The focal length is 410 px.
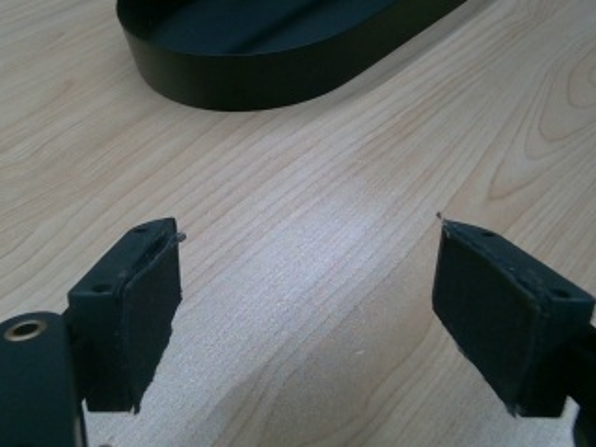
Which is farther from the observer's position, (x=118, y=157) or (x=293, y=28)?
(x=293, y=28)

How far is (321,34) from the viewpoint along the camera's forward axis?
24.1cm

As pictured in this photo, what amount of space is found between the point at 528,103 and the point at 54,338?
8.51 inches

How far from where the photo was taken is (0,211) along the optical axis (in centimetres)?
17.0

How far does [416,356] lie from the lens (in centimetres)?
12.9

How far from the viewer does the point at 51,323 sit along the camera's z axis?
0.213ft

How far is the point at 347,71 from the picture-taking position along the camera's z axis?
0.693ft

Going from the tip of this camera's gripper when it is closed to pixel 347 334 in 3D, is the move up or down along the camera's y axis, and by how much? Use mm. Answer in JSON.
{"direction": "down", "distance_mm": 29}

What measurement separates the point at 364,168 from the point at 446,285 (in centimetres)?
9.1

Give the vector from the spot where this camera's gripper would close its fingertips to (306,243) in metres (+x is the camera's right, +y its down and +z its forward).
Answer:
(0.002, 0.000, 0.042)

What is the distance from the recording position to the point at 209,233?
0.160 metres

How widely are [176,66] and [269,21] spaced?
0.286 ft

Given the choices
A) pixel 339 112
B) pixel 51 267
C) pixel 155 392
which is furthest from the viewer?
pixel 339 112

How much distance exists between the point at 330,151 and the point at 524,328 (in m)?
0.126

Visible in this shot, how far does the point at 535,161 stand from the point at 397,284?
0.286ft

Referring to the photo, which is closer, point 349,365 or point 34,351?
point 34,351

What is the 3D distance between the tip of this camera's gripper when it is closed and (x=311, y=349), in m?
0.038

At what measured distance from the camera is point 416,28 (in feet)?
0.773

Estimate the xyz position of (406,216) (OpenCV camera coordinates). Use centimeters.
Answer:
(4.2, -0.3, 16.2)

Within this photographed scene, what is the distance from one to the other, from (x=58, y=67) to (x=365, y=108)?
0.188m

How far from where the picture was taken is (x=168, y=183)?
17.7 centimetres

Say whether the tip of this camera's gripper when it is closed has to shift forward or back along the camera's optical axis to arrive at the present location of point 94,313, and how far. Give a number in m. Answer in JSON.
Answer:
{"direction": "back", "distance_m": 0.048}

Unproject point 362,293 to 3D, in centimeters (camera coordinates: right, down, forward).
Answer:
(2.2, 2.4, 14.3)

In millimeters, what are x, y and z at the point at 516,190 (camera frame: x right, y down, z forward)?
(87, -13, 168)

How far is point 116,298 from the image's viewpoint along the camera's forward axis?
66 millimetres

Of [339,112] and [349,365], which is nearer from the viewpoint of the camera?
[349,365]

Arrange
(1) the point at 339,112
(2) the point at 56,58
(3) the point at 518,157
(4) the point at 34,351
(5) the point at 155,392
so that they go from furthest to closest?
(2) the point at 56,58
(1) the point at 339,112
(3) the point at 518,157
(5) the point at 155,392
(4) the point at 34,351
